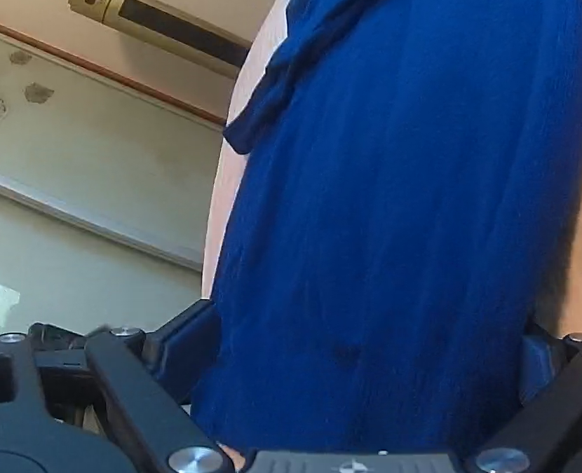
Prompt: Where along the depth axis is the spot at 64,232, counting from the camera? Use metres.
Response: roughly 1.168m

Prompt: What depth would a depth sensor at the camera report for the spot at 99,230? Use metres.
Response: roughly 1.192m

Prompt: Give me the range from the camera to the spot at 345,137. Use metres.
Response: roughly 0.317m

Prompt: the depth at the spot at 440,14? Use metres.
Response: roughly 0.249m

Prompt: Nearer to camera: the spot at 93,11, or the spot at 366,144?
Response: the spot at 366,144

